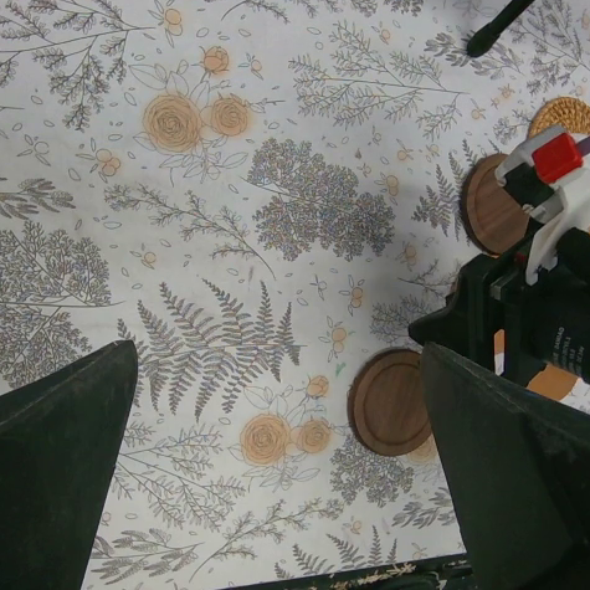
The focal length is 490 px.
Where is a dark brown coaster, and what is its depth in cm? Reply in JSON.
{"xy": [390, 401], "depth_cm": 40.2}
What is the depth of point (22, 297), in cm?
30.4
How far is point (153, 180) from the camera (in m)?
0.33
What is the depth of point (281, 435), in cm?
37.3
